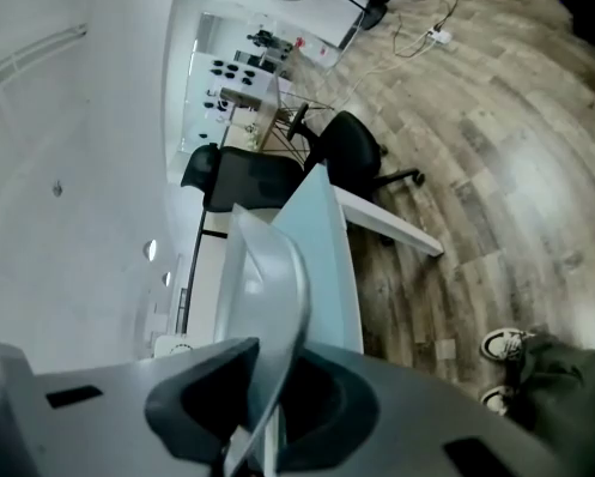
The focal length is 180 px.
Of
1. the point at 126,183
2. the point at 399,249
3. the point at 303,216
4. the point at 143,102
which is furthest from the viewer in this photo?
the point at 126,183

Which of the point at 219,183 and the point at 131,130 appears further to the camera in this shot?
the point at 131,130

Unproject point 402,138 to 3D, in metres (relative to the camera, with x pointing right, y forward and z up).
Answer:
(0.704, 1.056, 0.650)

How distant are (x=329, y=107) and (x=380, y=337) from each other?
7.501 ft

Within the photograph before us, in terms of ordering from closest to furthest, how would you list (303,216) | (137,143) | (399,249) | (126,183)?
1. (303,216)
2. (399,249)
3. (137,143)
4. (126,183)

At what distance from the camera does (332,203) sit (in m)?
0.38

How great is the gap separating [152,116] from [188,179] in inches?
100.11

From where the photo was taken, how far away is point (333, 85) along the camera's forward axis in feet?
6.27

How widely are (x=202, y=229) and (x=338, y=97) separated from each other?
2033 millimetres

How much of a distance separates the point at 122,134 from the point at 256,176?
3161 millimetres

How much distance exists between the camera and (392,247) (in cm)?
102.7

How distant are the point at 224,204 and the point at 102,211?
396.0cm

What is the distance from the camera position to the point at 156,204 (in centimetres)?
351.5

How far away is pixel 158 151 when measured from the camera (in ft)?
8.25

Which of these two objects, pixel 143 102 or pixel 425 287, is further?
pixel 143 102

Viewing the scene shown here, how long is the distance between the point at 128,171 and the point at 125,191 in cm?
57.7

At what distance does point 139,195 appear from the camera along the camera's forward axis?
309.1 cm

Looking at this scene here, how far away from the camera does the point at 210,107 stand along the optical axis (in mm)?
3659

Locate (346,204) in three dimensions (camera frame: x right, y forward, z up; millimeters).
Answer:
(124, 453, 85)

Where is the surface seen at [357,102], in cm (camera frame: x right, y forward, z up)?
(60.1, 149.8, 128.1)

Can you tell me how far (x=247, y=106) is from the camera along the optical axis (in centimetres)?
221.9

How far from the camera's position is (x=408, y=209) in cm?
97.7
